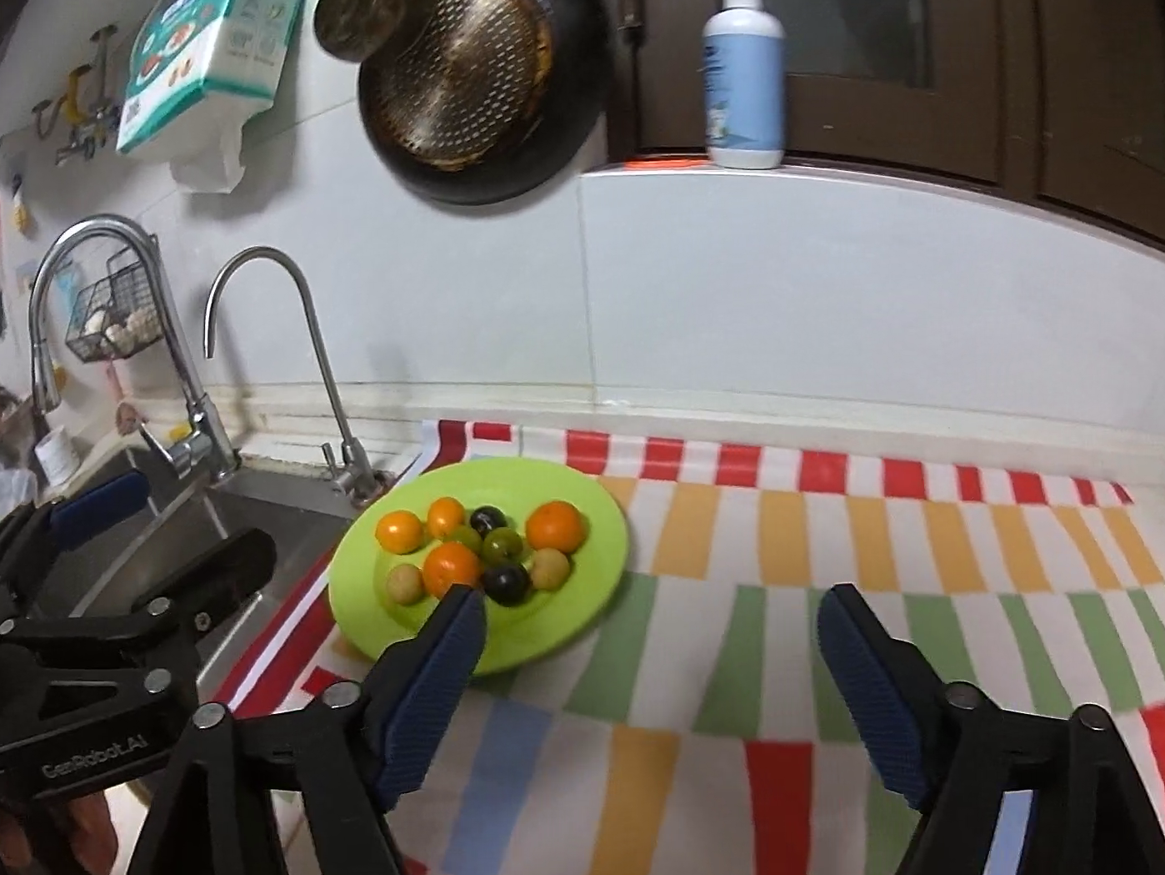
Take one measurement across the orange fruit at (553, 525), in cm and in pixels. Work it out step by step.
Actual size ≈ 4.1 cm
Edge pixels: (526, 521), (586, 530)
Apparent size = sqrt((586 - 526)^2 + (530 - 521)^2) = 61 px
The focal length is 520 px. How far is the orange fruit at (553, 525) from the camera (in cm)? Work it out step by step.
Distance = focal length * actual size / apparent size = 520 * 4.1 / 61 = 35.0 cm
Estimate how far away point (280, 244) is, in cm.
41.6
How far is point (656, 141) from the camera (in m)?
0.391
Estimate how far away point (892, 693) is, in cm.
7.5
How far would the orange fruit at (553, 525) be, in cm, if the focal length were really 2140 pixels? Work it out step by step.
Distance = focal length * actual size / apparent size = 2140 * 4.1 / 61 = 143.8 cm
